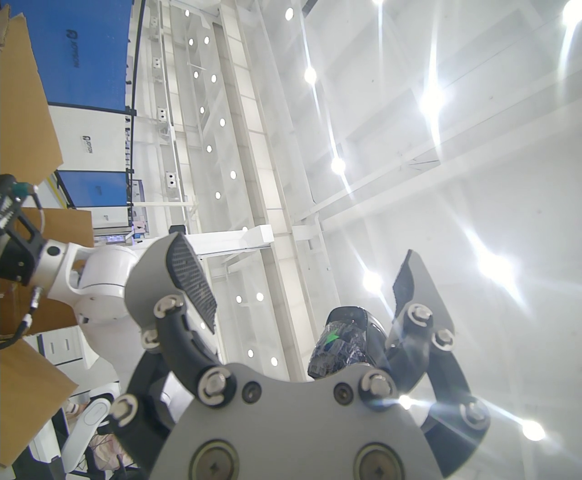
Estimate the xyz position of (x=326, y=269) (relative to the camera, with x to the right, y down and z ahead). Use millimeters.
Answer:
(704, 689, 5083)

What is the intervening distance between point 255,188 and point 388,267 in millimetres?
3778

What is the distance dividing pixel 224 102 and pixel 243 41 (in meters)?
1.905

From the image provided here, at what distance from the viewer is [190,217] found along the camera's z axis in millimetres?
6184

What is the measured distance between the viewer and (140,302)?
80 millimetres

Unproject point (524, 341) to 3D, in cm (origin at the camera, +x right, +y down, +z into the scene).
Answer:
(331.4, 149.0, 286.6)

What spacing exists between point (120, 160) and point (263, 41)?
16.337ft

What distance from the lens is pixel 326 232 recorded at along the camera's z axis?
506.5cm

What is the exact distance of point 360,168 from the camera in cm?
430.7

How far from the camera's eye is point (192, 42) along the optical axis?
6357 millimetres

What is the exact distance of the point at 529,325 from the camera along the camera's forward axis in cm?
280.5

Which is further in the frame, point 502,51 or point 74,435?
point 502,51

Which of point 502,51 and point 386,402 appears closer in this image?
point 386,402

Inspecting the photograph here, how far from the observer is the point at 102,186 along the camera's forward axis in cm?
340.7

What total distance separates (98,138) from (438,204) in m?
4.929

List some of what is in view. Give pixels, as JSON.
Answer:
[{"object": "box", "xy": [22, 91]}]

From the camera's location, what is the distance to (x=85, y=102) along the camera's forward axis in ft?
6.964

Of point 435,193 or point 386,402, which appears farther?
point 435,193
